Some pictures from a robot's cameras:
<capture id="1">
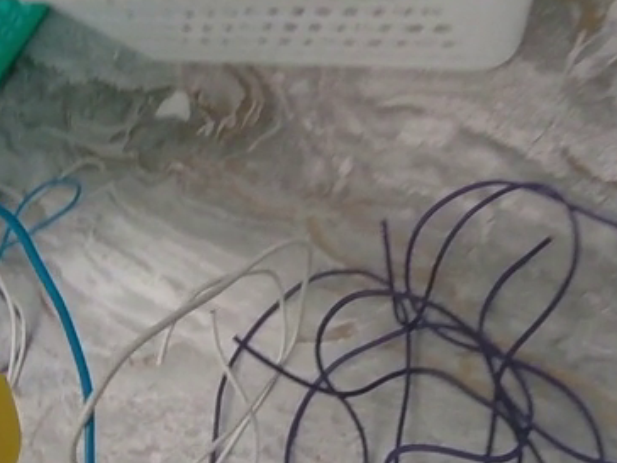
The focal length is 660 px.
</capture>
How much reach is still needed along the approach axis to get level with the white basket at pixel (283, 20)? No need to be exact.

19 centimeters

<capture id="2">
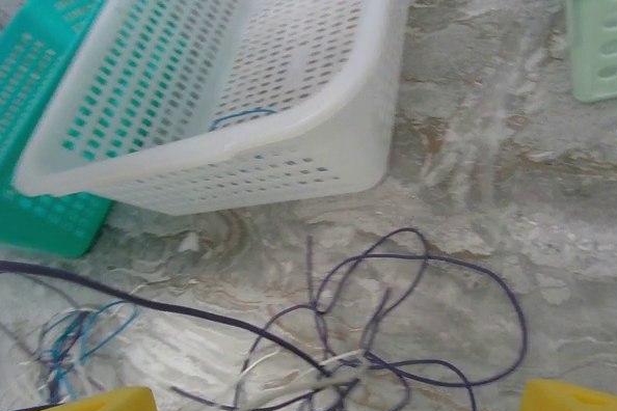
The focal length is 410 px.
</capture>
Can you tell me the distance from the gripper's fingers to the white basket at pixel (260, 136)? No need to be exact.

11 centimeters

